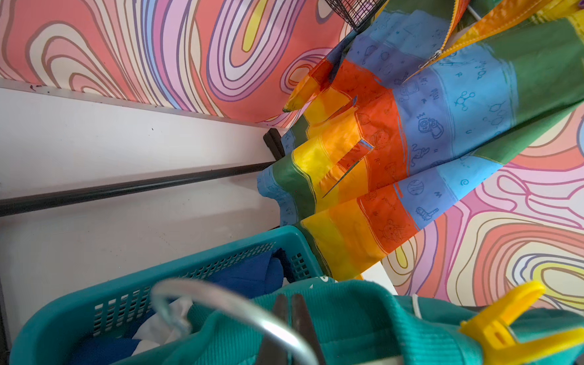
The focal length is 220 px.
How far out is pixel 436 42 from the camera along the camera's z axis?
12.90 inches

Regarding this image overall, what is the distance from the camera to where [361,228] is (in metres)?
0.34

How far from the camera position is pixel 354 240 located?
1.145 ft

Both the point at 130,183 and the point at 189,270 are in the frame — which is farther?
the point at 130,183

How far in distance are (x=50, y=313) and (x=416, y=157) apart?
0.41m

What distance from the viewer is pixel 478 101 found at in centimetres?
25.9

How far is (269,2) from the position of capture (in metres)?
0.47

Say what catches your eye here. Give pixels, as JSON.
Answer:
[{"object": "yellow clothespin", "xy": [512, 337]}]

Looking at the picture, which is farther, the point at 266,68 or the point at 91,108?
the point at 266,68

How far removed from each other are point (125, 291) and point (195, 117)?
1.463ft

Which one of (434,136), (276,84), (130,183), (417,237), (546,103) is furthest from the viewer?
(417,237)

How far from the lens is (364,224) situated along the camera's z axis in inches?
13.22

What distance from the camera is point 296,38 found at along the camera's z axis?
1.837 feet

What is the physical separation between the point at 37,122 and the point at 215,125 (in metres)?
0.32

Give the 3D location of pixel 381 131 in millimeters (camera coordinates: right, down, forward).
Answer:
(126, -68, 317)

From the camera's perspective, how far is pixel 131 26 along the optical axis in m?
0.39

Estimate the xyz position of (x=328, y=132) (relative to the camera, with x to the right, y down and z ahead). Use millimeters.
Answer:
(56, -73, 348)

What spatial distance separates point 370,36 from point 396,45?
0.07 meters
